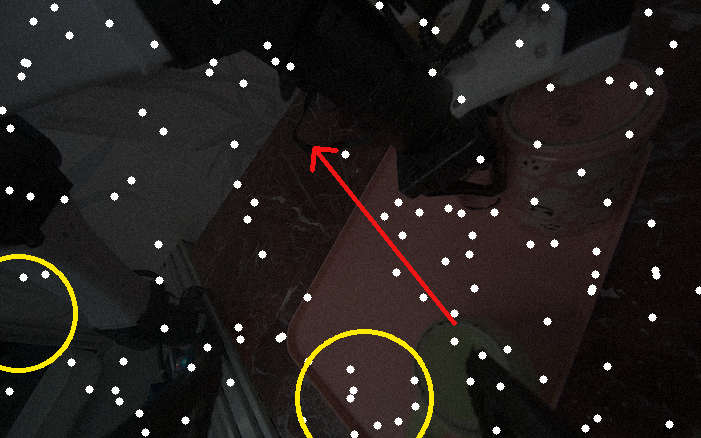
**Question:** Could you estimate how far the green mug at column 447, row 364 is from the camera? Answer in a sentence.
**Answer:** That's 15.2 cm.

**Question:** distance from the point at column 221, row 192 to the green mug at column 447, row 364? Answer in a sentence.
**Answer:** I'd say 73.9 cm.

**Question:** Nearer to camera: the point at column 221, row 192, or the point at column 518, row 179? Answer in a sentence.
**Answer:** The point at column 518, row 179 is the nearer one.

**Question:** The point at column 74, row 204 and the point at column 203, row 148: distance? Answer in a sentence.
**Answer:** I get 46.5 cm.

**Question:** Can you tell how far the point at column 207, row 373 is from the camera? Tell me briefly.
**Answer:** 8.5 cm, roughly.

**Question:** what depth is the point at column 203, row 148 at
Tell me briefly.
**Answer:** 67.4 cm from the camera.

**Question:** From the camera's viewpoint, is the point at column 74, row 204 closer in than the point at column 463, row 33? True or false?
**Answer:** false

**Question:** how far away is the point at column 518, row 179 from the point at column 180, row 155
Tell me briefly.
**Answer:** About 73.1 cm apart.

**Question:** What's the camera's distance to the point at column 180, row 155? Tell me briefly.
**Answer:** Maybe 64.6 cm.

